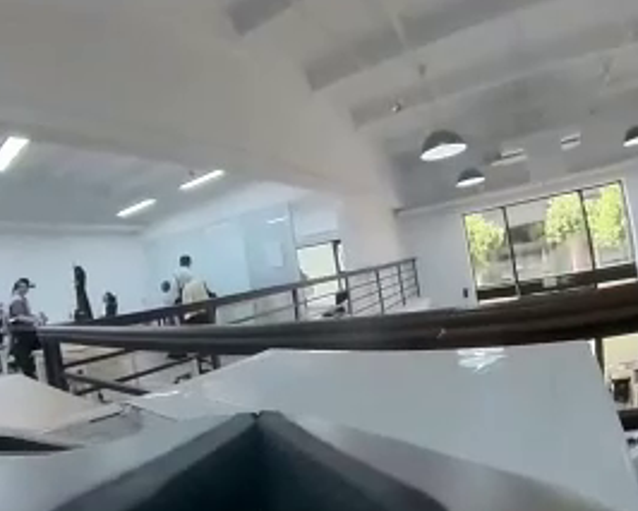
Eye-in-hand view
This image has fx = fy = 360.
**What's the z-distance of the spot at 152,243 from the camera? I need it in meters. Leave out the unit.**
5.059

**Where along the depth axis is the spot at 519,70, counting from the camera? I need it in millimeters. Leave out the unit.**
4272

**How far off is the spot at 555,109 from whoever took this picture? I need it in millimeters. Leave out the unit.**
4903

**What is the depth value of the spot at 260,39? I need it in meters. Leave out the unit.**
3.492

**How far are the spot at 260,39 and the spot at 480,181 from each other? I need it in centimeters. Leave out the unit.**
395.4

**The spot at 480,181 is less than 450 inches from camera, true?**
yes

